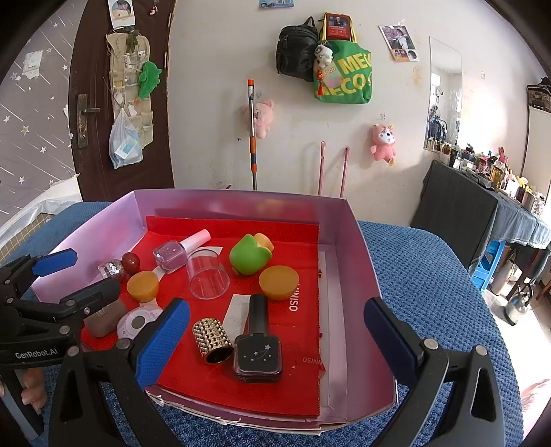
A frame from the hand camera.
[INFO] the red liner near x=302, y=351 depth value: 6 inches.
[INFO] the spot at x=247, y=119 depth value: 45 inches.
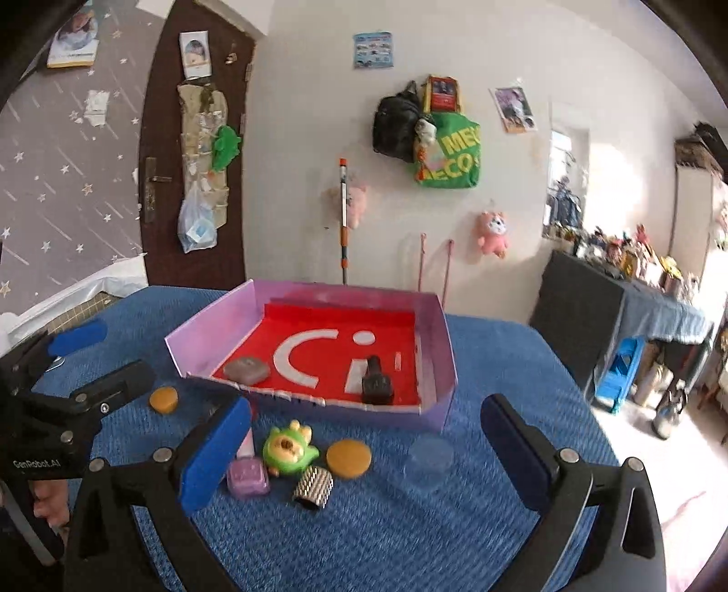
[INFO] the green toy near x=289, y=450 depth value: 8 inches.
[INFO] the black bottle near x=376, y=387 depth value: 12 inches.
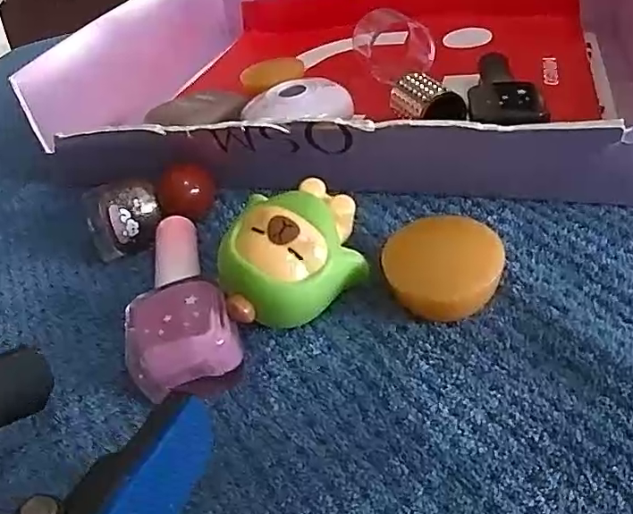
[INFO] the amber disc near x=442, y=280 depth value: 6 inches.
[INFO] the glittery jar near x=122, y=217 depth value: 8 inches.
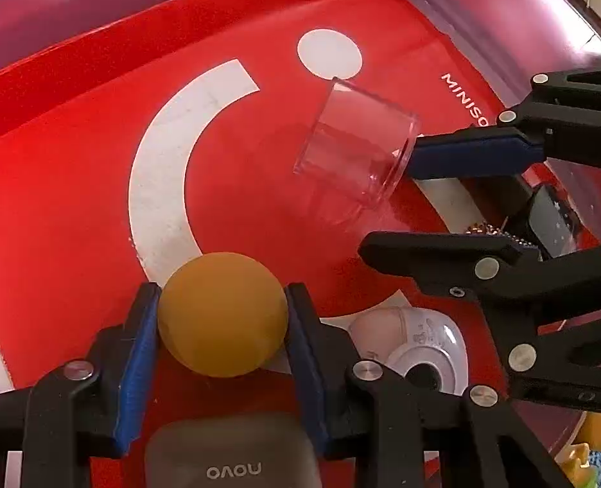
[INFO] the spot at x=309, y=58 depth value: 7 inches.
[INFO] the spot at x=280, y=438 depth value: 4 inches.
